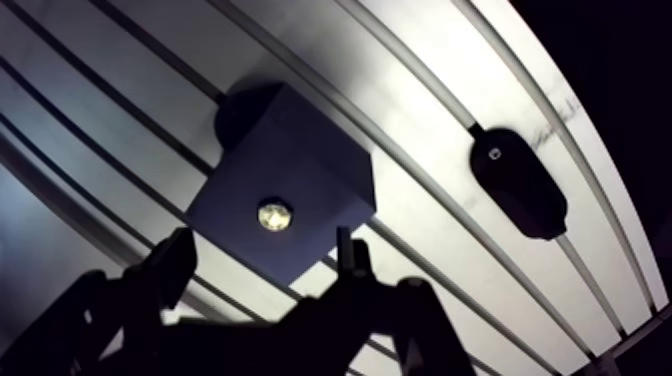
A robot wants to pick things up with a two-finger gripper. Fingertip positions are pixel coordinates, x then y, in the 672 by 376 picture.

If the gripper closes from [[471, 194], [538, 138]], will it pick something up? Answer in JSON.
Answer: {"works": true}

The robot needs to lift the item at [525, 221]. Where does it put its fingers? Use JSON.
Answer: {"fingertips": [[475, 219], [556, 137]]}

